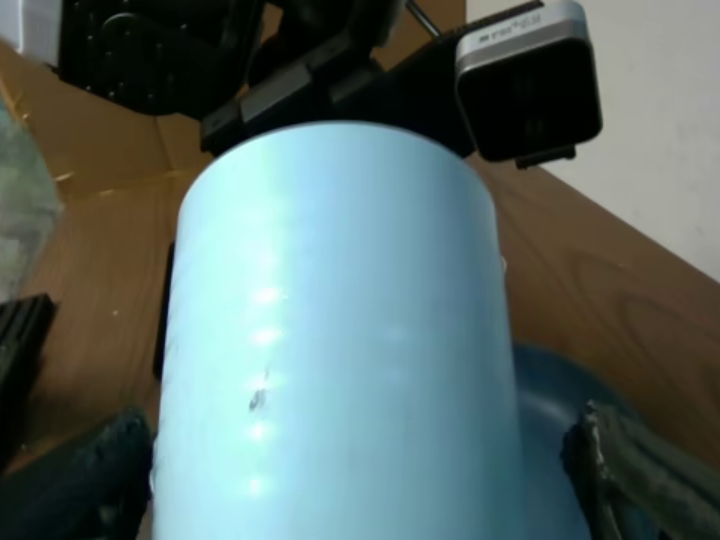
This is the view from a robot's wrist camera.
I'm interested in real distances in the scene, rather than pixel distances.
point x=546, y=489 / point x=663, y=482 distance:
12.8 inches
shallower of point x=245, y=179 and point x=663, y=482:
point x=663, y=482
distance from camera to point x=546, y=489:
13.9 inches
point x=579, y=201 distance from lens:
26.9 inches
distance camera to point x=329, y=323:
3.1 inches
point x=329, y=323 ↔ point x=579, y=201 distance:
27.1 inches
